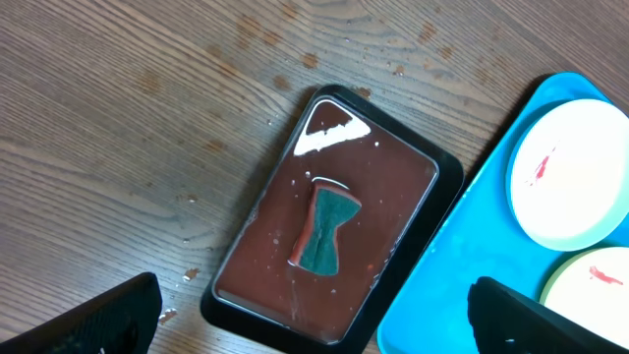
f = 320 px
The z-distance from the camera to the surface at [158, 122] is 12.5 inches.
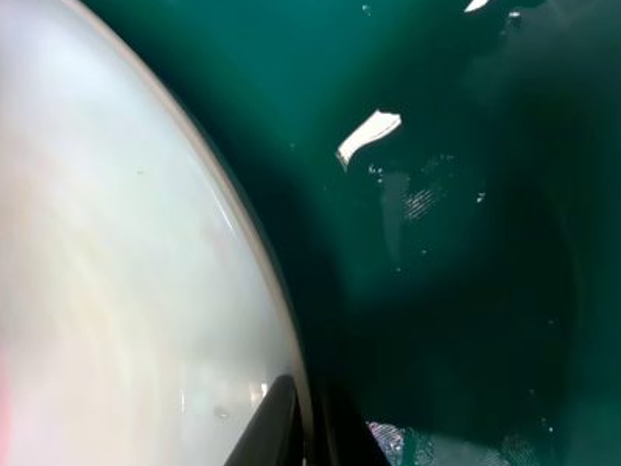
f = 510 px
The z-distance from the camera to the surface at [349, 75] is 3.4 inches.
